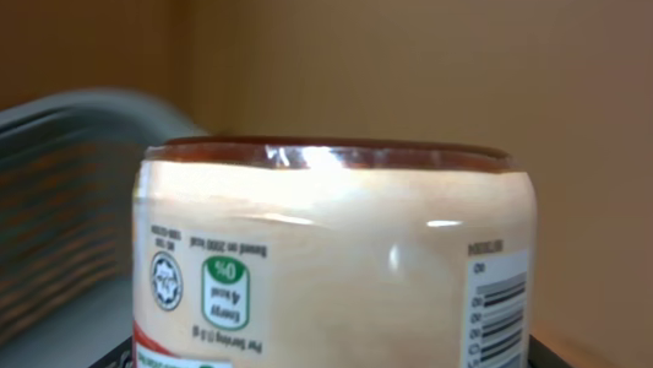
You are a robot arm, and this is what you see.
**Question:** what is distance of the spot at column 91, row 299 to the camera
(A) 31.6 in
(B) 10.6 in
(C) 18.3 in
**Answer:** C

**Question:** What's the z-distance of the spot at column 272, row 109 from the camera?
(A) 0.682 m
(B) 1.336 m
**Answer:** A

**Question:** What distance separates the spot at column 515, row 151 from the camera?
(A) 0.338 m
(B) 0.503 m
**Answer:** B

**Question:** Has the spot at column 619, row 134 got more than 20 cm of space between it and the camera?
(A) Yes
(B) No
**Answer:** A

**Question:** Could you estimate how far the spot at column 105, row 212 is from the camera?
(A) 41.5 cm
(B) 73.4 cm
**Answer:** A

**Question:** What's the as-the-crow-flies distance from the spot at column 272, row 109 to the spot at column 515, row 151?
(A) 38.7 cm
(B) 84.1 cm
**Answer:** A

